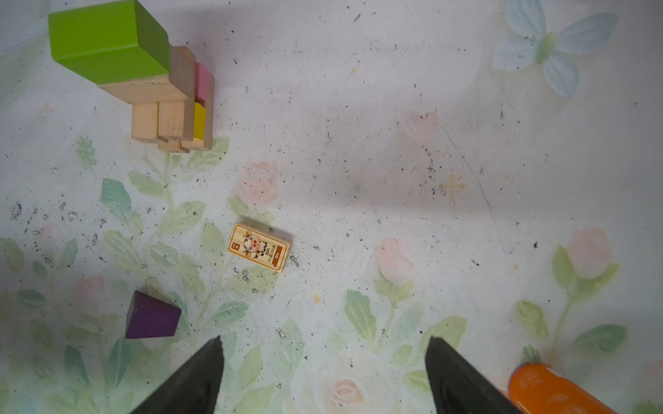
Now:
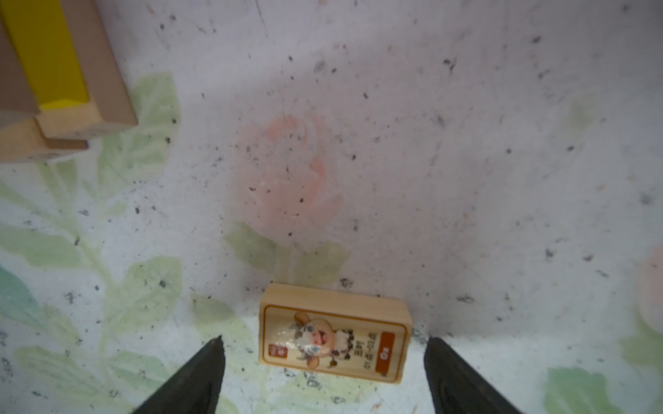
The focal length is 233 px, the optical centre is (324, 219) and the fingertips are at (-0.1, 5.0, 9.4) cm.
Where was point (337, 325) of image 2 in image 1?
[261, 239]
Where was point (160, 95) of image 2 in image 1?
[223, 143]
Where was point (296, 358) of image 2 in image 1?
[242, 251]
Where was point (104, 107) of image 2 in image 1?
[205, 142]
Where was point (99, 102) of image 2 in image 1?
[204, 140]
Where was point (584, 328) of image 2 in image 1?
[360, 271]
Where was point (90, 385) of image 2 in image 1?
[133, 259]
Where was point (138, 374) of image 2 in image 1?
[162, 256]
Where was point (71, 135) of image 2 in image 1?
[189, 147]
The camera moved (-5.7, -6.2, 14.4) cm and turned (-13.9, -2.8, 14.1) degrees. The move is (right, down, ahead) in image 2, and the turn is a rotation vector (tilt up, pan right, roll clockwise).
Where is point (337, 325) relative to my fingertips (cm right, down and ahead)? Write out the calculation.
Match in image 1: (261, 239)
Lens distortion: small
With the camera's turn undone = (261, 239) rotated by (13.9, 2.8, -14.1) degrees = (273, 196)
Shift in y = 196 - 325 = -129 px
Pixels from centre = 196 - 219 = -23 px
Depth = (focal length * move down - pixels from centre * move ahead) / shift = (233 * (-6.2) - (-23) * 14.4) / (-129) = (-1444.6 - (-331.2)) / (-129) = -1113.4 / (-129) = 8.6 cm
Right of the camera: about 0.5 cm
Down from the camera: about 3.7 cm
Offset = (right, down, depth) - fingertips = (0.5, 3.7, 8.6) - (-0.1, 5.0, 9.4) = (0.6, -1.3, -0.8) cm
If I closed now, would that point be between the fingertips? maybe
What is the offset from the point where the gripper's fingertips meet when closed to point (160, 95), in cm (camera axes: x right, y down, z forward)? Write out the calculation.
Match in image 1: (223, 143)
Lens distortion: small
With the camera's turn undone = (223, 143) rotated by (13.9, 2.8, -14.1) degrees = (203, 106)
Shift in x = 203 - 160 = 43 px
Pixels from centre = 203 - 324 = -121 px
Depth = (focal length * move right - pixels from centre * move ahead) / shift = (233 * (-5.7) - (-121) * 14.4) / 43 = (-1328.1 - (-1742.4)) / 43 = 414.3 / 43 = 9.6 cm
Right of the camera: about -6.7 cm
Down from the camera: about -4.8 cm
Offset = (right, down, depth) - fingertips = (-6.7, -4.8, 9.6) - (-0.1, 5.0, 9.4) = (-6.6, -9.8, 0.2) cm
If I closed now, would that point be between the fingertips? no
